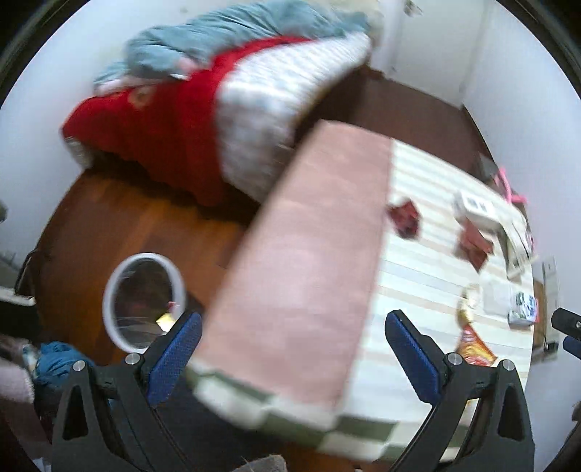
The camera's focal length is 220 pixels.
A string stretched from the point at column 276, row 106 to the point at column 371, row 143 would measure 22.3cm.
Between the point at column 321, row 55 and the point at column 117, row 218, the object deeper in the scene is the point at column 117, row 218.
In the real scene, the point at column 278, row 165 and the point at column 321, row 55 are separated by 55.9cm, point to point.
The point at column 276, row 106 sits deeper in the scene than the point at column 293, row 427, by 23.8cm.
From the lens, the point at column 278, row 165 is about 52.9cm away.
